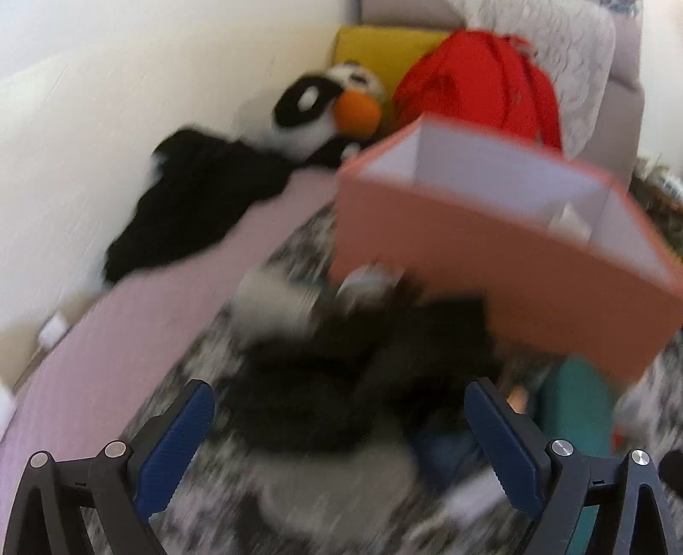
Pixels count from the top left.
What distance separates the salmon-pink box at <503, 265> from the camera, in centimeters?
18.2 cm
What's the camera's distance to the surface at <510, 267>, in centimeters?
18.0 cm
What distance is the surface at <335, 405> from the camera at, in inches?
6.3 in
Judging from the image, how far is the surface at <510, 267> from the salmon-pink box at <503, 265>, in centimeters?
0.7 cm
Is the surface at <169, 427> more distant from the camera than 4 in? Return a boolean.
false
